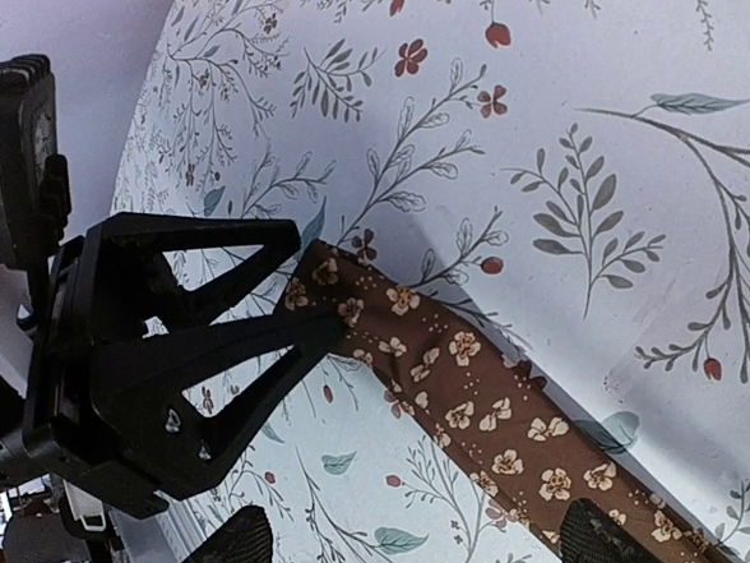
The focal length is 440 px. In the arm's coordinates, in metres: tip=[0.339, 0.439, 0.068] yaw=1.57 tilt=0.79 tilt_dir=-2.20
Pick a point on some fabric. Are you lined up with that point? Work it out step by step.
Fabric: pixel (486, 412)
Where the gripper would land if lowered vertically: (507, 463)
Offset right in the picture ≈ -0.008 m
Offset up in the picture ≈ 0.016 m
Picture right, in the arm's axes = (cos(yaw), sin(yaw)) = (cos(1.57), sin(1.57)) = (0.001, 1.000)
Picture up, in the arm's axes = (-sin(yaw), cos(yaw)) = (-1.000, 0.001)
Move = offset right * picture right + offset up * picture up = -0.008 * (0.001, 1.000) + 0.016 * (-1.000, 0.001) = (-0.016, -0.008) m
Target = tip + move = (0.339, 0.439) + (-0.016, -0.008) = (0.323, 0.431) m
Length of the move = sqrt((-0.016)^2 + (-0.008)^2) = 0.018 m
Lined up (within 0.02 m)? 0.018 < 0.02, so yes
